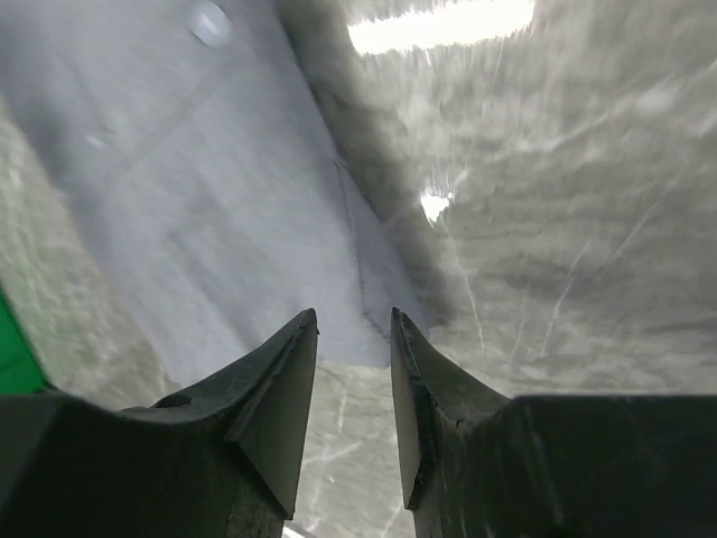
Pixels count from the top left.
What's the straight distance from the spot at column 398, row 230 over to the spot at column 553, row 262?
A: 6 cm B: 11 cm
A: 6 cm
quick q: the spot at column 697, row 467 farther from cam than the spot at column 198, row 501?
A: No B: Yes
A: No
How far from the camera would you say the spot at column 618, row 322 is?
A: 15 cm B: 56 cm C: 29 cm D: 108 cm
A: 15 cm
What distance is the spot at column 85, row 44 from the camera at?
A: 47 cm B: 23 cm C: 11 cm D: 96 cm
B: 23 cm
